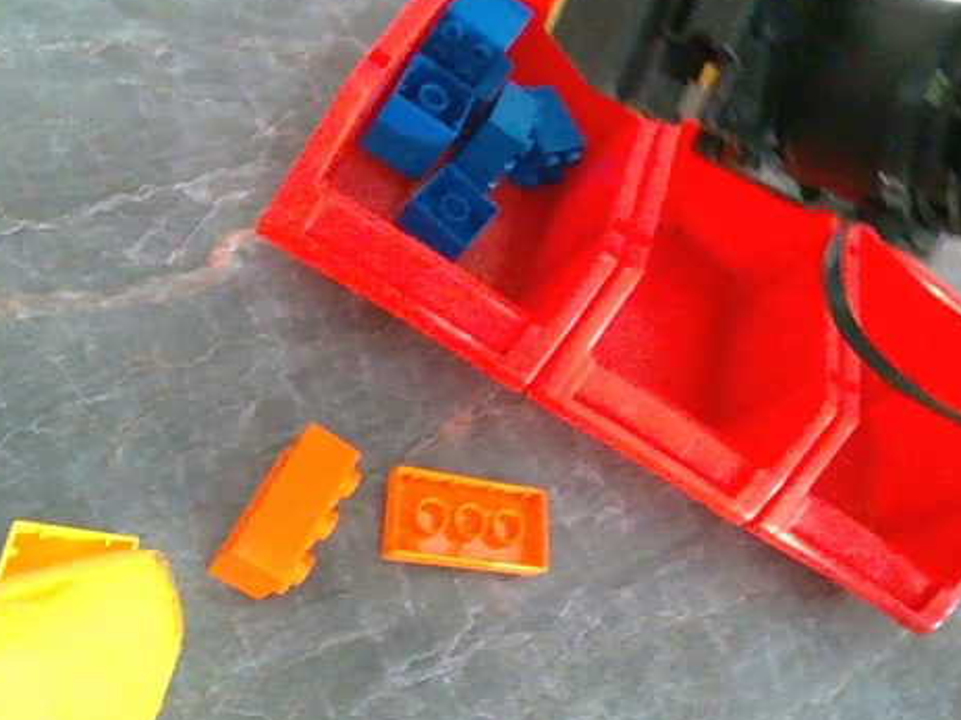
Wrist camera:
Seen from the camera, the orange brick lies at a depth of 9.9 in.
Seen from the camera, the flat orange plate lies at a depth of 12.1 in.
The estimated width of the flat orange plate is 1.3 in.
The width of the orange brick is 1.0 in.
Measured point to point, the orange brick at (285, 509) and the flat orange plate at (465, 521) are 3.1 in apart.
